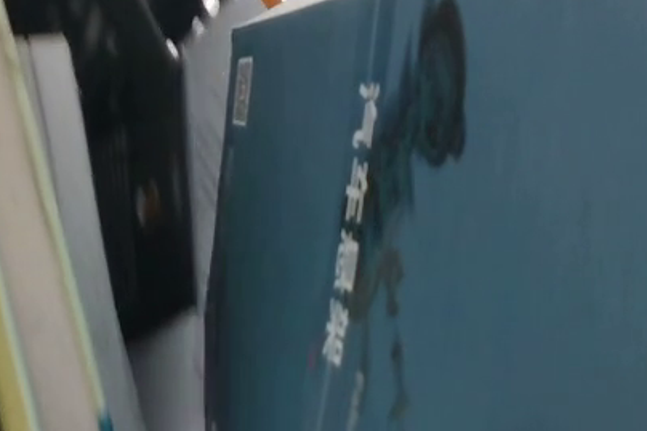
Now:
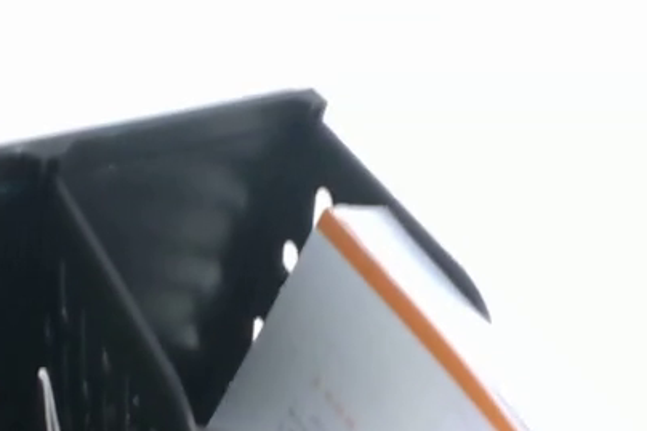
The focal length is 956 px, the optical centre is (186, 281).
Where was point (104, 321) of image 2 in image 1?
[114, 9]
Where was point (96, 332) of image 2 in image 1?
[103, 17]
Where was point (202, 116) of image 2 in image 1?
out of view
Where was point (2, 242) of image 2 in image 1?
out of view
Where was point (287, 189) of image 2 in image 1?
out of view
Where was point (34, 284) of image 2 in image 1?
out of view
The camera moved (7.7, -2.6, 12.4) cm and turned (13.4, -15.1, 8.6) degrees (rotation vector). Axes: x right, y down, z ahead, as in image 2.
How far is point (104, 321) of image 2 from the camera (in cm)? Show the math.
In image 1: (114, 9)
Lens distortion: small
Corrected for the turn = (114, 9) rotated by (-13.4, 15.1, -8.6) degrees = (344, 233)
Disparity in x = 344 - 104 = 240 px
Pixels from centre = 344 - 186 = 158 px
Depth = (focal length · move right - pixels from centre · move ahead) / disparity = (956 · 7.7 - 158 · 12.4) / 240 = (7361.2 - 1959.2) / 240 = 5402 / 240 = 22.5 cm
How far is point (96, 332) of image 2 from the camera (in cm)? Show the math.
In image 1: (103, 17)
Lens distortion: small
Corrected for the turn = (103, 17) rotated by (-13.4, 15.1, -8.6) degrees = (334, 242)
Disparity in x = 334 - 96 = 238 px
Pixels from centre = 334 - 186 = 148 px
Depth = (focal length · move right - pixels from centre · move ahead) / disparity = (956 · 7.7 - 148 · 12.4) / 238 = (7361.2 - 1835.2) / 238 = 5526 / 238 = 23.2 cm
